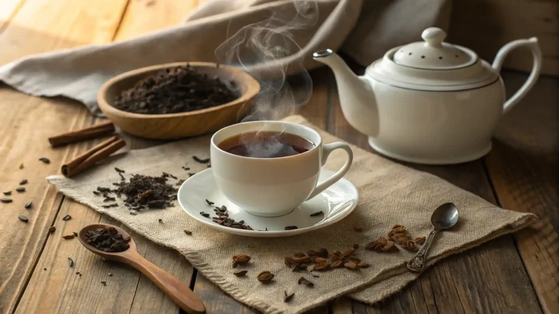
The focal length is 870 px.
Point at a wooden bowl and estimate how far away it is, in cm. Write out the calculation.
Pixel: (180, 119)
Edge pixels: (101, 110), (255, 97)
Size in pixels = √((255 - 101)² + (110 - 97)²) = 155 px
True size ≈ 16.0 cm
Distance from the camera = focal length · true size / size in pixels = 870 · 16.0 / 155 = 89.8 cm
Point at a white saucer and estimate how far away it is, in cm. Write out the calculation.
Pixel: (275, 225)
Edge pixels: (179, 203), (352, 210)
Size in pixels = √((352 - 179)² + (210 - 203)²) = 173 px
True size ≈ 14.8 cm
Distance from the camera = focal length · true size / size in pixels = 870 · 14.8 / 173 = 74.4 cm
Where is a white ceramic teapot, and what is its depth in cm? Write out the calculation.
Pixel: (428, 99)
Edge pixels: (340, 101), (531, 88)
Size in pixels = √((531 - 340)² + (101 - 88)²) = 191 px
True size ≈ 18.6 cm
Distance from the camera = focal length · true size / size in pixels = 870 · 18.6 / 191 = 84.7 cm
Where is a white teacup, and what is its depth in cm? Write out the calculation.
Pixel: (273, 173)
Edge pixels: (213, 173), (349, 167)
Size in pixels = √((349 - 213)² + (173 - 167)²) = 136 px
True size ≈ 11.1 cm
Distance from the camera = focal length · true size / size in pixels = 870 · 11.1 / 136 = 71.0 cm
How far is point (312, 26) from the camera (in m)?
1.065
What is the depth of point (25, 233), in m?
0.731
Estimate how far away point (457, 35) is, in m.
1.123
